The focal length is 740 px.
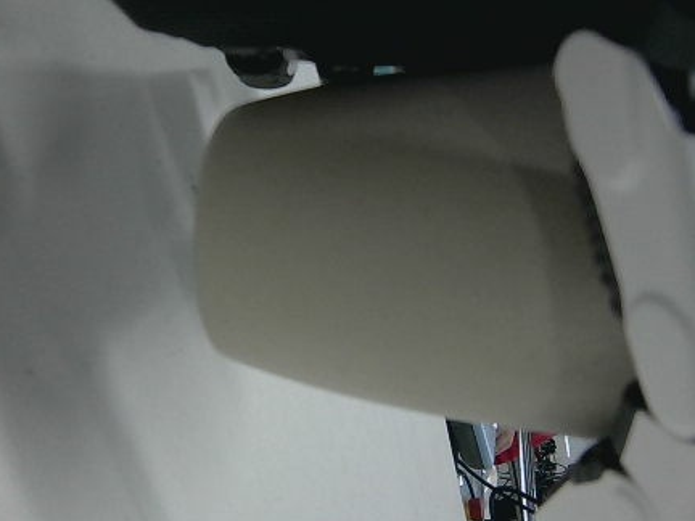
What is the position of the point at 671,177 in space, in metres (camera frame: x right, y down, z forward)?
(0.032, -0.008, 0.074)

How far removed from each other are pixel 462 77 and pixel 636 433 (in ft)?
0.179

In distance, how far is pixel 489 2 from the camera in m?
0.091

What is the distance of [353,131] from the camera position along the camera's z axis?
11.4 centimetres

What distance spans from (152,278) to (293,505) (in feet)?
0.388

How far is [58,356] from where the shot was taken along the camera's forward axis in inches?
6.22

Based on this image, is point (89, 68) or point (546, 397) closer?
point (546, 397)

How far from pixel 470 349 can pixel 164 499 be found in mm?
116

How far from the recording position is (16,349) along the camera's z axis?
146 mm

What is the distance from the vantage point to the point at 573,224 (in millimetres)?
99

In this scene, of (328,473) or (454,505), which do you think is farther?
(454,505)

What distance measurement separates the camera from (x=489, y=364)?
0.106m

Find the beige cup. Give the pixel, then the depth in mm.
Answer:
[406, 270], 107 mm

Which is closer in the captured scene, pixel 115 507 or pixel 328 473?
pixel 115 507

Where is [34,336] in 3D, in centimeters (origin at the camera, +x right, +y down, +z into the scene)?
(-6.4, 1.6, 15.2)

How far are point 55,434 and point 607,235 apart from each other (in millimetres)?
120

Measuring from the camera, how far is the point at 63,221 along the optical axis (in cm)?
16.5

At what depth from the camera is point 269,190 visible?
0.389 feet
